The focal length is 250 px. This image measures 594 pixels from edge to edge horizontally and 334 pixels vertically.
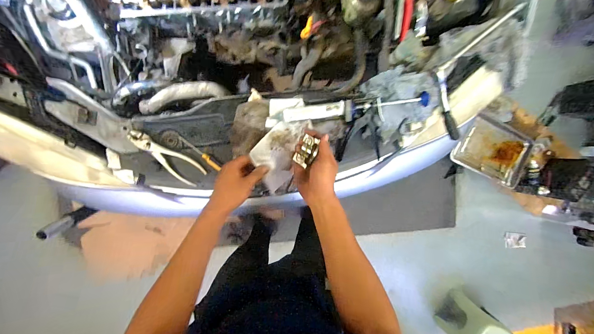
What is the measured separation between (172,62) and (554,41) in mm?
2268

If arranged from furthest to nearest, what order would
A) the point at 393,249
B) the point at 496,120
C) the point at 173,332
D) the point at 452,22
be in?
1. the point at 393,249
2. the point at 496,120
3. the point at 452,22
4. the point at 173,332

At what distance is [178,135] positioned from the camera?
62.4cm

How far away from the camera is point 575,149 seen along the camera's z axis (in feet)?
5.05

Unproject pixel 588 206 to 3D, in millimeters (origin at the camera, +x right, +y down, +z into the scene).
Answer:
(1793, 241, 1543)

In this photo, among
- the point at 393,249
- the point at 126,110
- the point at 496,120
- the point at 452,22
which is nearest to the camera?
the point at 452,22

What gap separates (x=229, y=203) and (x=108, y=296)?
1.52m

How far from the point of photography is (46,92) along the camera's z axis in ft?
1.80

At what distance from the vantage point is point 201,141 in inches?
24.77

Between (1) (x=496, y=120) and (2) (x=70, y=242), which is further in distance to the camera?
(1) (x=496, y=120)

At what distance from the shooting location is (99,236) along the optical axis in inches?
53.37

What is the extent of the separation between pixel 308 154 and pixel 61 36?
0.78 metres

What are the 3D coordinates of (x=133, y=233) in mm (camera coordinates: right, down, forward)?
(-898, 366, 1377)

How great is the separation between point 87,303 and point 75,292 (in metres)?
0.11

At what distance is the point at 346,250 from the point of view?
47.1 cm

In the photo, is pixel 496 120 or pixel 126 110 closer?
pixel 126 110

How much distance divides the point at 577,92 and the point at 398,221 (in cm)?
129.4

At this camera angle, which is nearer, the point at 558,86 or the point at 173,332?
the point at 173,332

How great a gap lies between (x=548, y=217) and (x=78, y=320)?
3.05 meters

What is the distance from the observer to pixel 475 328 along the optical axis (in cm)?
149.8

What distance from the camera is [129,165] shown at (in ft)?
2.06

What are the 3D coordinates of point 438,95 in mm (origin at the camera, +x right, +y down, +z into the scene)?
(355, -180, 631)

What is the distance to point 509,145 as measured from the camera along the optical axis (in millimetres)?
1586
